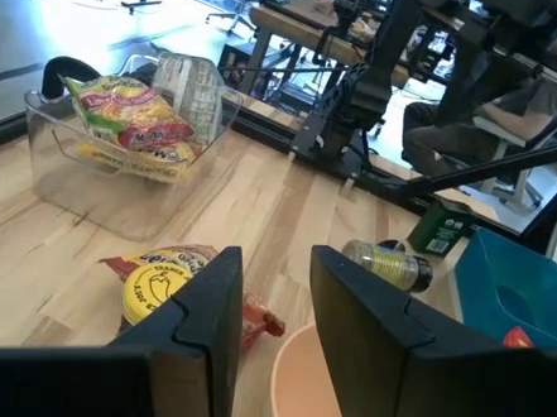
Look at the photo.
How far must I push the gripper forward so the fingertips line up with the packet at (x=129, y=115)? 36.1 centimetres from the fingertips.
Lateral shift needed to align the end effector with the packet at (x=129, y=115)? 14.0 centimetres to the left.
